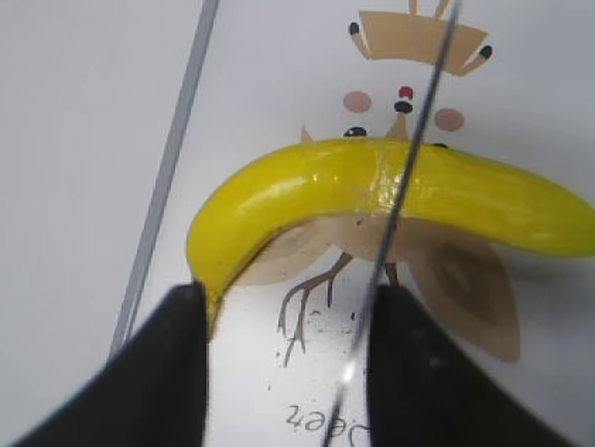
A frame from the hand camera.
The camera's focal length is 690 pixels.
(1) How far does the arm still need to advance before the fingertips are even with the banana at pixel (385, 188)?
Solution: For the fingertips to be even with the banana at pixel (385, 188), the arm must advance 0.168 m.
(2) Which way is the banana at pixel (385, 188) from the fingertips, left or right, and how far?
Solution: Measured left/right from the fingertips, the banana at pixel (385, 188) sits 0.044 m to the right.
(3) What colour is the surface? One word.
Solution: White
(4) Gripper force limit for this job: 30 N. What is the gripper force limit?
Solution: The gripper force limit is 30 N.
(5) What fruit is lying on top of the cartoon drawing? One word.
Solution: Banana
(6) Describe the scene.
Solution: A glossy yellow banana lies on a white surface printed with a cartoon drawing in tan, black and red. Dark, blurry gripper fingers show at the bottom of the view. A thin grey strip crosses the picture in front of the banana, and another grey line runs along the left.
